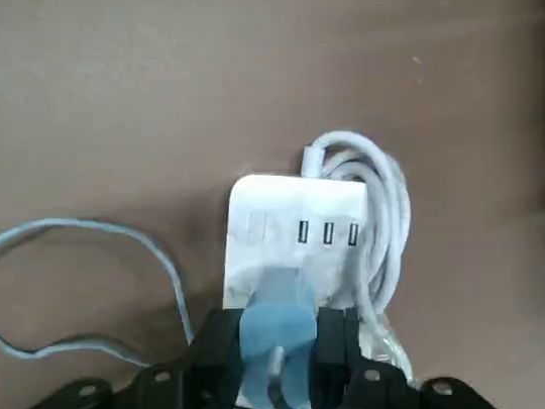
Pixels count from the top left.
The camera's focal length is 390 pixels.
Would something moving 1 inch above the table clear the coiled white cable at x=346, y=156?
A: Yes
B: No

B

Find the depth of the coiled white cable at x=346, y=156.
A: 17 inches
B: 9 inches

B

